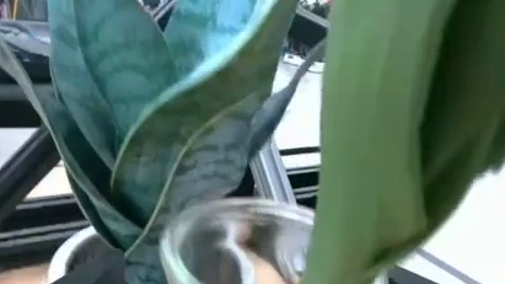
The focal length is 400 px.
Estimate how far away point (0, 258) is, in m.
0.27
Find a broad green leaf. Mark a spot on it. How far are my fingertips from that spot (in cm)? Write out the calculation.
Where the fingertips would meet: at (238, 267), depth ≈ 11.0 cm
Broad green leaf: at (125, 52), depth ≈ 13.8 cm
Ahead = object depth − fingertip depth = 13.8 − 11.0 = 2.8 cm
Right of the fingertips ≈ -3.6 cm
Down from the fingertips ≈ -7.0 cm
Straight-line distance = √(ahead² + right² + down²) = √(2.8² + (-3.6)² + (-7.0)²) = 8.4 cm
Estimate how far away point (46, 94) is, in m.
0.14
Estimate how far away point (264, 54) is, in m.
0.10
